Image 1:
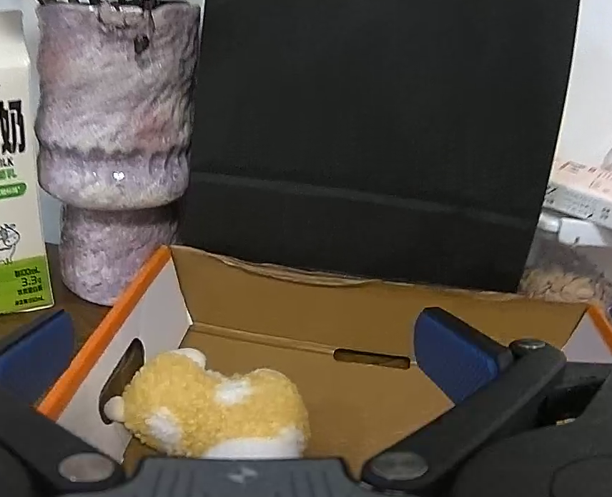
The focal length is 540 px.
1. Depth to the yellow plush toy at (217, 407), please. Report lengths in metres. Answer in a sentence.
The yellow plush toy at (217, 407) lies at roughly 0.265 m from the camera.
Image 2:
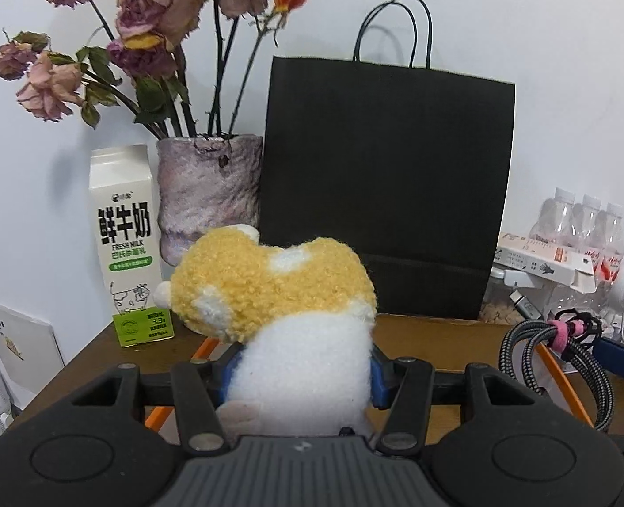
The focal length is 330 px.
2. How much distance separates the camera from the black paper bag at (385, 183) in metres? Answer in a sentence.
Measured from the camera, the black paper bag at (385, 183) is 0.312 m away.
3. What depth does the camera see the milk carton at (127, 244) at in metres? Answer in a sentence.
The depth of the milk carton at (127, 244) is 0.316 m.
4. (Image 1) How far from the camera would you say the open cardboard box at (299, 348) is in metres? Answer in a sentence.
Seen from the camera, the open cardboard box at (299, 348) lies at a depth of 0.402 m.
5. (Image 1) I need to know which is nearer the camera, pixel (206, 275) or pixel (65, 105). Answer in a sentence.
For pixel (206, 275) versus pixel (65, 105), closer to the camera is pixel (65, 105).
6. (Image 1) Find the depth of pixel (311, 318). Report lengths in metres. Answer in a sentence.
The camera sees pixel (311, 318) at a depth of 0.391 m.
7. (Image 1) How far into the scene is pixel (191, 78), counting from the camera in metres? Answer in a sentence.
Seen from the camera, pixel (191, 78) lies at a depth of 0.365 m.
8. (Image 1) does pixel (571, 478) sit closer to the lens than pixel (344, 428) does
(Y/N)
Y
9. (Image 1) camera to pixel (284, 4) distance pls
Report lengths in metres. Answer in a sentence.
The distance between the lens and pixel (284, 4) is 0.315 m.
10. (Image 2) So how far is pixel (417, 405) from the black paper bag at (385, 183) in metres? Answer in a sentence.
distance from pixel (417, 405) to the black paper bag at (385, 183) is roughly 0.266 m
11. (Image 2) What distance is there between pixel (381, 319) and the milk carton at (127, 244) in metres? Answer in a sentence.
The 3D distance between pixel (381, 319) and the milk carton at (127, 244) comes to 0.284 m.
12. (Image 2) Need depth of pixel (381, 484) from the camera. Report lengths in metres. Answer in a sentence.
Pixel (381, 484) appears at a camera distance of 0.046 m.
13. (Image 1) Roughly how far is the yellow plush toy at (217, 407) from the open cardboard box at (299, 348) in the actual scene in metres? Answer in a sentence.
Between the yellow plush toy at (217, 407) and the open cardboard box at (299, 348), the distance is 0.142 m.
